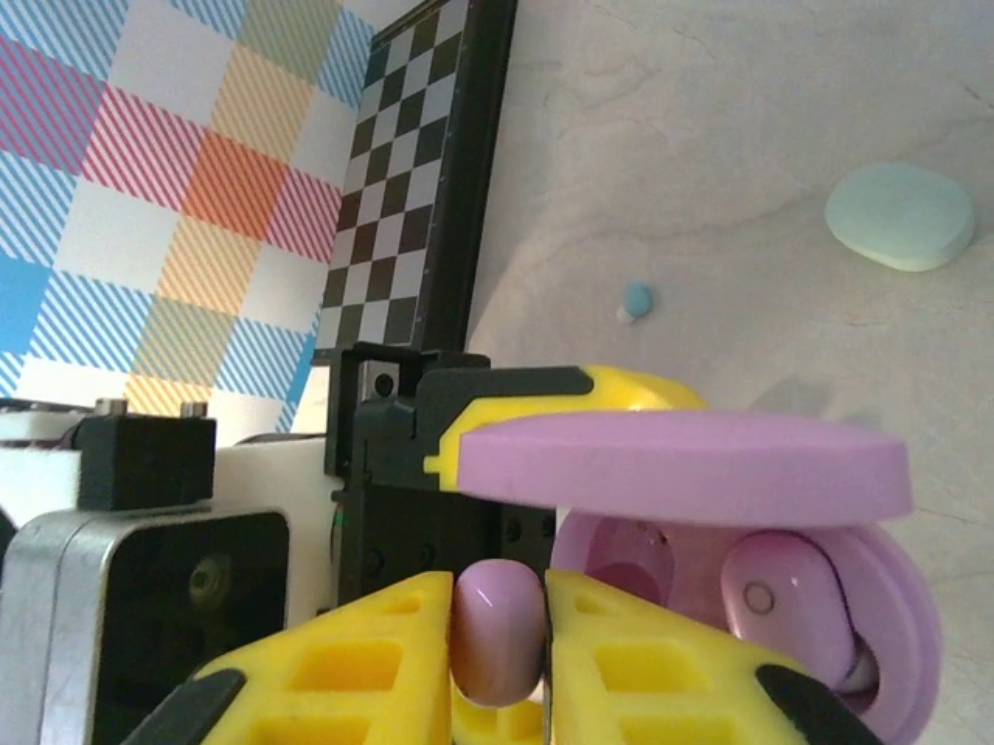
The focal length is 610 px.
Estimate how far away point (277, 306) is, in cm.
69.9
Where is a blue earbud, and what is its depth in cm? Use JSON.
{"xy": [636, 298], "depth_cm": 37.9}
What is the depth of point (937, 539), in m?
0.26
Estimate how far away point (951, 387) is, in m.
0.26
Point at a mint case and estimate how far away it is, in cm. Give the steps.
Pixel: (901, 216)
Opposite edges: (882, 265), (919, 167)
Size in the image = √((919 − 882)² + (265 − 167)²) = 105 px
Physical size ≈ 4.4 cm
Distance from the camera = focal length × physical size / size in the image = 610 × 4.4 / 105 = 25.6 cm
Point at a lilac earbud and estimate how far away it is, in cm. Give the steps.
Pixel: (497, 640)
Opposite edges: (493, 707), (504, 558)
Size in the image = √((504 − 493)² + (707 − 558)²) = 149 px
Physical size ≈ 1.9 cm
Distance from the camera = focal length × physical size / size in the image = 610 × 1.9 / 149 = 7.8 cm
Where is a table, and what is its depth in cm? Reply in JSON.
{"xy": [747, 93], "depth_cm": 36.2}
